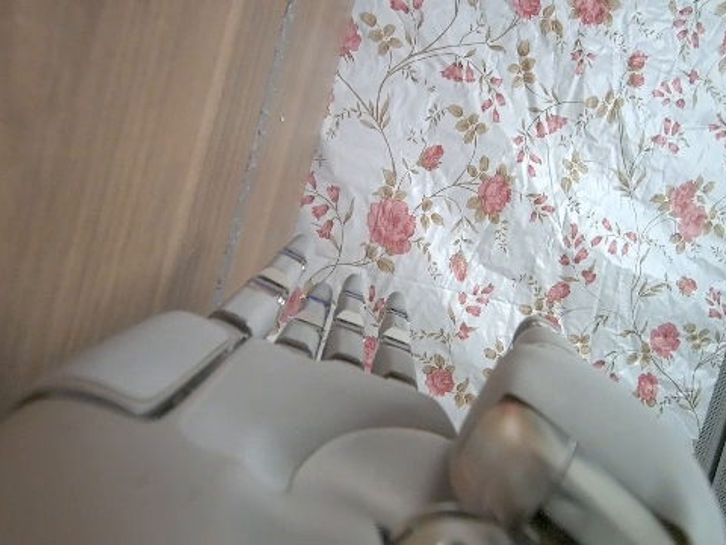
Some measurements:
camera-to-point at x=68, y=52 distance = 9.4 cm
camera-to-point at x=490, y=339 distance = 55.5 cm
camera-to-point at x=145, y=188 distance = 14.1 cm
